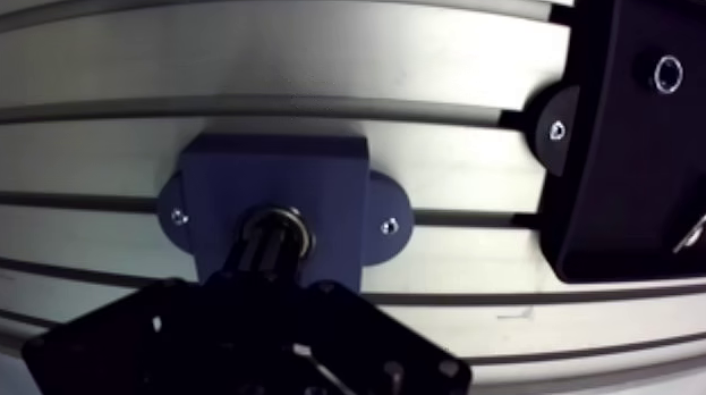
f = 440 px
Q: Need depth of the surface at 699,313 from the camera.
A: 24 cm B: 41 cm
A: A
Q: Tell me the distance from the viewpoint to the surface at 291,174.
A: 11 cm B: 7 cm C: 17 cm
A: C
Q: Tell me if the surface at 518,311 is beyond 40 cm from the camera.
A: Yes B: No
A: B
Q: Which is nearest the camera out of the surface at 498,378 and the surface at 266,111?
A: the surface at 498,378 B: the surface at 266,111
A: B
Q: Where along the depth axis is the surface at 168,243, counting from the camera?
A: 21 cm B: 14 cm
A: A
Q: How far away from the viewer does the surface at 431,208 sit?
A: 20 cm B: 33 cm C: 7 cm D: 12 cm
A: A
